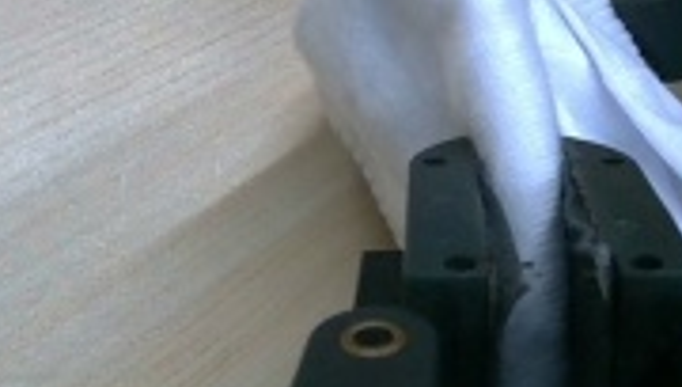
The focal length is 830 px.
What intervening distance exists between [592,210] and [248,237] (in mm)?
80

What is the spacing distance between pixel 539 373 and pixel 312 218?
7.6cm

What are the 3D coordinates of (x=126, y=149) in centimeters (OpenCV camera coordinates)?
(-3.6, -0.8, 14.8)

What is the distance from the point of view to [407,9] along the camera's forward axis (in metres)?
0.107

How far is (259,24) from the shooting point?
0.553ft

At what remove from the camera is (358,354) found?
0.069m

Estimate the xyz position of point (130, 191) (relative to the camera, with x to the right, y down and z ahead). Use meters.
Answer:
(-0.035, -0.001, 0.145)

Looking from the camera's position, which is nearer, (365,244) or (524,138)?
(524,138)

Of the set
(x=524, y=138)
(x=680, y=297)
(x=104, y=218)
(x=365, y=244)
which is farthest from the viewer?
(x=365, y=244)

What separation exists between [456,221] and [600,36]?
0.099 metres

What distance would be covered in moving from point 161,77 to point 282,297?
4.6cm

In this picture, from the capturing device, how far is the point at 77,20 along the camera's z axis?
15.2 centimetres

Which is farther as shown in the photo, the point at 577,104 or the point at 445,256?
the point at 577,104

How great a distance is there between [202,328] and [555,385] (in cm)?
7.1

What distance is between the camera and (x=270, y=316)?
0.488 feet

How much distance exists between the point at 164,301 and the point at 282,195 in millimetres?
30

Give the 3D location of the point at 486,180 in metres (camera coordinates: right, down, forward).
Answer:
(0.018, -0.002, 0.099)

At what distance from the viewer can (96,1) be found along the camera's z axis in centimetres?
15.5

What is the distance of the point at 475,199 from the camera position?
90 millimetres

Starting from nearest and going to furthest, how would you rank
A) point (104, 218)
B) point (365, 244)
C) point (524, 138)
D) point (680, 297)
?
point (680, 297), point (524, 138), point (104, 218), point (365, 244)

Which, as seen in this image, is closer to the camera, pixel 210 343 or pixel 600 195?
pixel 600 195

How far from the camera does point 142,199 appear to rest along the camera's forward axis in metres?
0.146

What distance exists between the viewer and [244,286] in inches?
5.85
